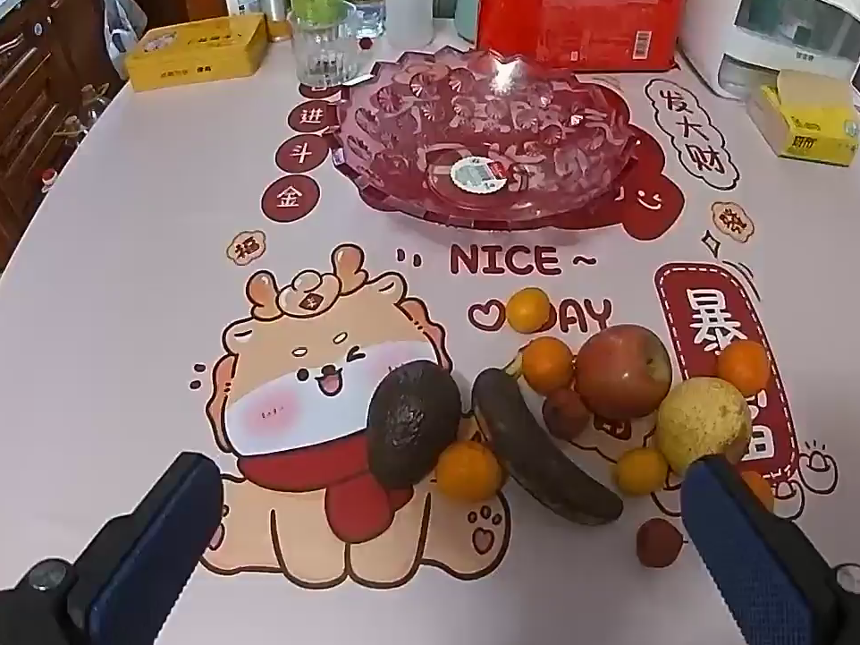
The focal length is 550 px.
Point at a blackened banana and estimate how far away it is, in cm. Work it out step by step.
Position in the image: (538, 454)
Edges: (512, 478), (554, 441)
Apparent size = √((554 − 512)² + (478 − 441)²) = 56 px
Actual size ≈ 3.3 cm
Distance from the camera = focal length × actual size / apparent size = 550 × 3.3 / 56 = 32.4 cm
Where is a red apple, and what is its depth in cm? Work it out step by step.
Position in the image: (622, 369)
Edges: (602, 332), (645, 417)
Apparent size = √((645 − 602)² + (417 − 332)²) = 95 px
Actual size ≈ 6.3 cm
Distance from the camera = focal length × actual size / apparent size = 550 × 6.3 / 95 = 36.5 cm
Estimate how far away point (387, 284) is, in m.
0.435
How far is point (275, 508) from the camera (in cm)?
32.4
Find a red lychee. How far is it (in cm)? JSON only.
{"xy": [656, 543], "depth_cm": 29.6}
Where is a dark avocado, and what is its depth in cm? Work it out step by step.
Position in the image: (412, 427)
Edges: (413, 360), (413, 486)
Apparent size = 486 − 360 = 126 px
Actual size ≈ 7.7 cm
Distance from the camera = focal length × actual size / apparent size = 550 × 7.7 / 126 = 33.6 cm
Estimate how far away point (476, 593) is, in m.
0.299
